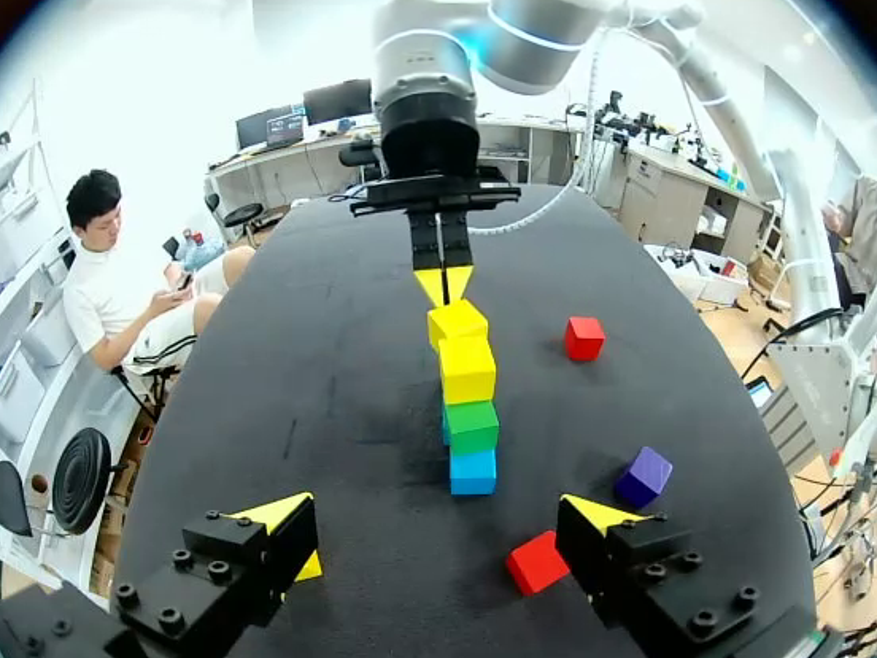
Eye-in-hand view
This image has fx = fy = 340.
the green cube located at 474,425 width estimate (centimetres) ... 3
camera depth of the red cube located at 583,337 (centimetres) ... 29
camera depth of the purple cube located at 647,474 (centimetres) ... 20
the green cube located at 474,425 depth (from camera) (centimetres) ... 20
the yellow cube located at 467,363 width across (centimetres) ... 3
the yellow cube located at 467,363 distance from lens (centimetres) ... 19
